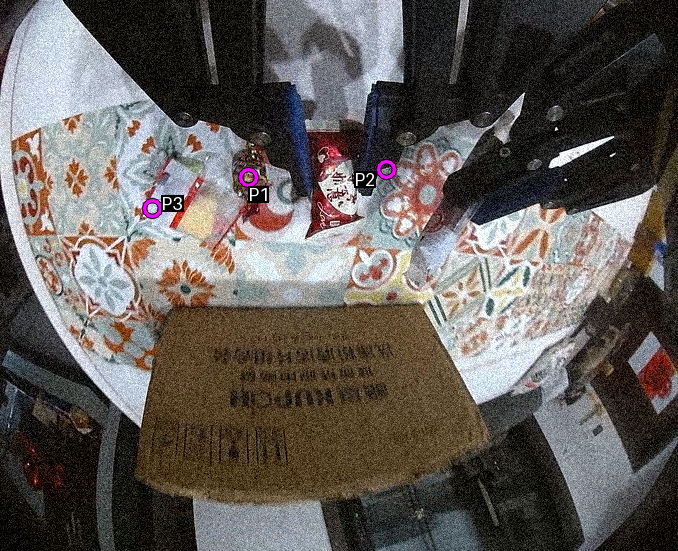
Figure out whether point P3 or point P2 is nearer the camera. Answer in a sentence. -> It's point P3.
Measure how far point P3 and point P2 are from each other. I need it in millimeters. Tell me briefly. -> Looks like 158 mm.
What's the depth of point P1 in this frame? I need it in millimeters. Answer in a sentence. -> The camera is 138 mm from point P1.
